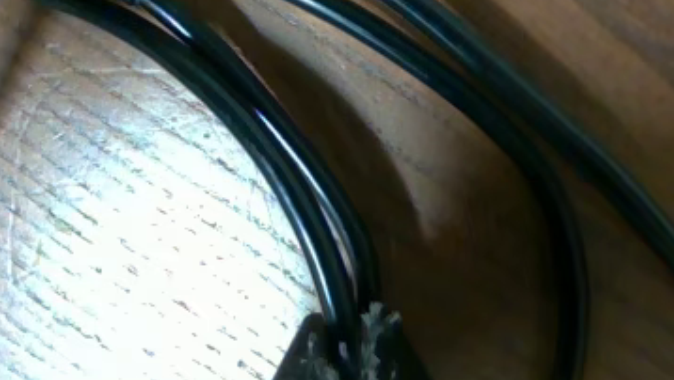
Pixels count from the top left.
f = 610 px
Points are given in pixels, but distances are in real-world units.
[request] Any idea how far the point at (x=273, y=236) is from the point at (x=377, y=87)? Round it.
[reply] Roughly 3 centimeters in a straight line.
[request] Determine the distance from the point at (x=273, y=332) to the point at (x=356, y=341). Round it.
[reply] Somewhere around 2 centimeters.
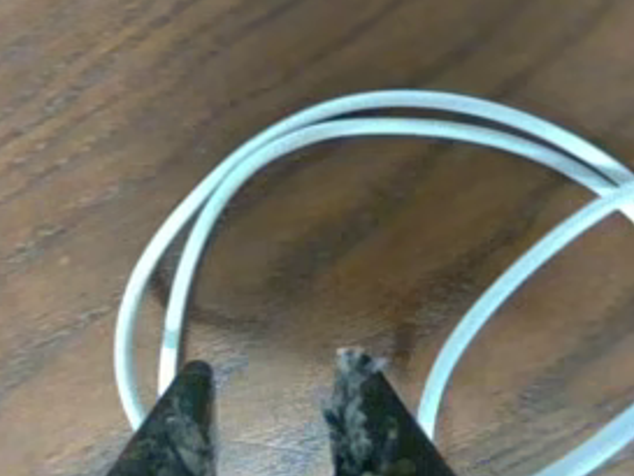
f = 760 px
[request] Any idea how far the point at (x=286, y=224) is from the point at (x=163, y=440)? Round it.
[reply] Roughly 7 centimeters in a straight line.
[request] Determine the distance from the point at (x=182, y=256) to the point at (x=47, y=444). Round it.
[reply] Somewhere around 5 centimeters.
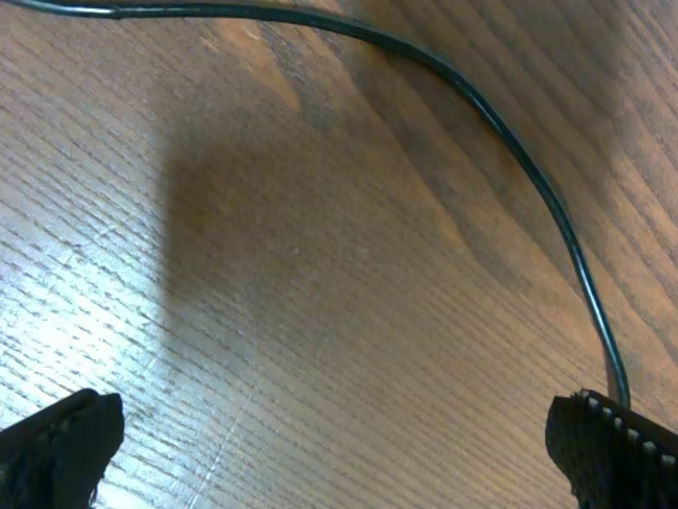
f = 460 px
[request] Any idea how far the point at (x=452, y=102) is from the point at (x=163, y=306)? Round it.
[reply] Roughly 12 centimeters in a straight line.
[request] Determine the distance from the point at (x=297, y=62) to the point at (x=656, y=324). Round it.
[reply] Somewhere around 18 centimeters.
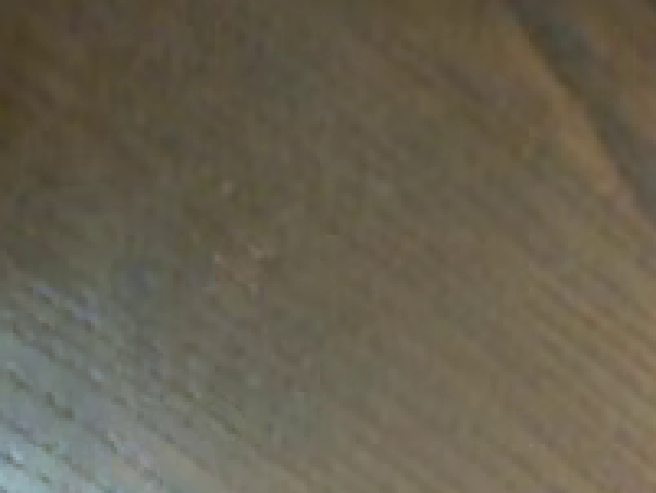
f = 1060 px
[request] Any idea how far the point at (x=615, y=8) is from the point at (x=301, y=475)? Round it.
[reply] Roughly 8 centimeters in a straight line.
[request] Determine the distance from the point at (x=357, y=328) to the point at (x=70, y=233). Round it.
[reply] Somewhere around 4 centimeters.
